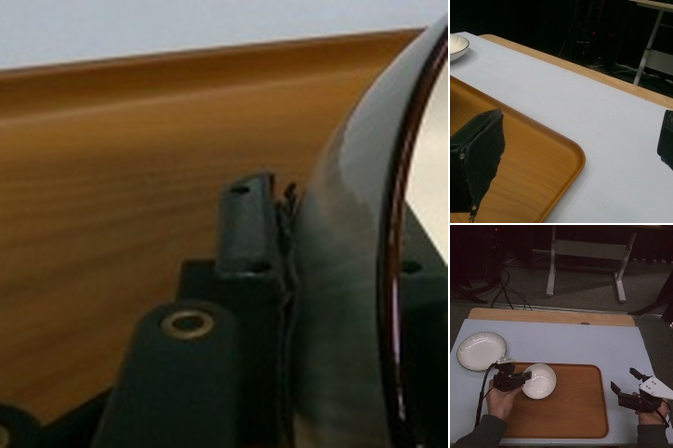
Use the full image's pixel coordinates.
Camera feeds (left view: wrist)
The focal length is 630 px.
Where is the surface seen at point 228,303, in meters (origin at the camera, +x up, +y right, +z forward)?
(-0.010, 0.001, 0.081)

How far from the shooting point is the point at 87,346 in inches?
5.88

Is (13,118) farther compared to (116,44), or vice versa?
(116,44)

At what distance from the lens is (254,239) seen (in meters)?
0.090

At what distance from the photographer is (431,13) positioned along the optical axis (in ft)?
0.864

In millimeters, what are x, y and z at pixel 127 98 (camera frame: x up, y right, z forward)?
(36, -28, 182)

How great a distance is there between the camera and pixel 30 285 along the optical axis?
151 mm

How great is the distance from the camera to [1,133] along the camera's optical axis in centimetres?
16.5

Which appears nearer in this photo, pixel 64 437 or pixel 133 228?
pixel 64 437

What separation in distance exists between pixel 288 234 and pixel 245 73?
0.115 m

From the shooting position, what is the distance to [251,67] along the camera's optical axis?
7.83 inches

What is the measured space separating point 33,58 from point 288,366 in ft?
0.440

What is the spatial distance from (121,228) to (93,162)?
0.068ft

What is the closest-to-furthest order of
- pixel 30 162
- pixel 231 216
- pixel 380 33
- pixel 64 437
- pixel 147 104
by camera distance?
pixel 64 437 < pixel 231 216 < pixel 30 162 < pixel 147 104 < pixel 380 33

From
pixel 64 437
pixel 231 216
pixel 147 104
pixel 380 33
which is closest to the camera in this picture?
pixel 64 437

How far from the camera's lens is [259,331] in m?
0.080

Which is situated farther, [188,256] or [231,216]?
[188,256]

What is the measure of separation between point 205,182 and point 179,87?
32 millimetres

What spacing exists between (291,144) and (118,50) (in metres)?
0.062

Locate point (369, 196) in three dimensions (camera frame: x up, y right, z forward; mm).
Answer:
(3, 18, 79)

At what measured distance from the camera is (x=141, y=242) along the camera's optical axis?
166mm

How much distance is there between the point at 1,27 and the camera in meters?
0.183

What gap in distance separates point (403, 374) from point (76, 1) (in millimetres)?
168
